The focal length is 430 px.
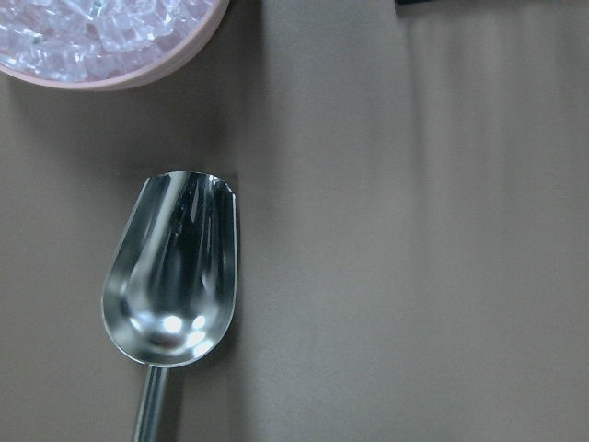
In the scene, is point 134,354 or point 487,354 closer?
point 134,354

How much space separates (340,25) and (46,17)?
215mm

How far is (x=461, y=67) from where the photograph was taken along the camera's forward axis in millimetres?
346

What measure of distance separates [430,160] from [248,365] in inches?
8.94

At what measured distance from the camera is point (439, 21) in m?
0.344

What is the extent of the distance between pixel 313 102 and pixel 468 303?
0.210m

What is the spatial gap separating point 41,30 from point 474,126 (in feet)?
1.075

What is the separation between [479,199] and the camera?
350 mm

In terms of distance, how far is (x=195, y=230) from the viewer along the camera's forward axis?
1.076ft

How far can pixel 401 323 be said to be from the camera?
35.6 centimetres

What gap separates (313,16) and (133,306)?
26.6 cm

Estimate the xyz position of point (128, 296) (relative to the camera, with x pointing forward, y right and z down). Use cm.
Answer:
(31.4, -12.3, 5.7)

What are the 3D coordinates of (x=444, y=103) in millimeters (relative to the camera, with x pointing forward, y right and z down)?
(347, 122, -95)

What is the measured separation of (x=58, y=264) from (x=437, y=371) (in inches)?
12.96

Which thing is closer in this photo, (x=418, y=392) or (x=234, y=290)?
(x=234, y=290)

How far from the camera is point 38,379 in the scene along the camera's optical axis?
0.358 m

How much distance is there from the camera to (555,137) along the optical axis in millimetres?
348

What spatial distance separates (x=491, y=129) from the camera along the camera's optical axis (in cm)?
34.8

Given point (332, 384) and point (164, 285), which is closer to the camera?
point (164, 285)

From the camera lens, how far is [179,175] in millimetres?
333

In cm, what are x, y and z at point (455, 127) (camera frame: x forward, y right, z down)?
(34.8, 13.0, -7.5)
